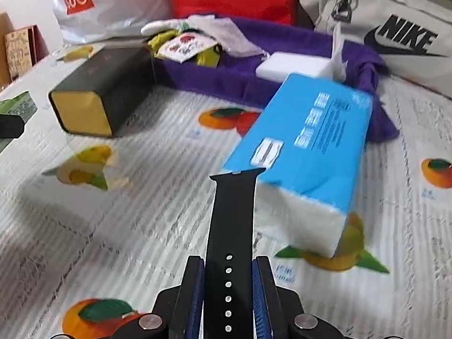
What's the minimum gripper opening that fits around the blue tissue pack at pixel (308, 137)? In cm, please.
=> roughly 8.4 centimeters
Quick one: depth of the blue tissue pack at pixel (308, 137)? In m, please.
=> roughly 0.204 meters
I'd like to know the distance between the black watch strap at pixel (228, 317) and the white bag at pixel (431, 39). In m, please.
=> roughly 0.472 meters
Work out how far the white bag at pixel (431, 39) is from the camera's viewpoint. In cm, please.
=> roughly 33.0 centimeters
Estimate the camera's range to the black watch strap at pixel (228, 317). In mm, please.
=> roughly 109 millimeters
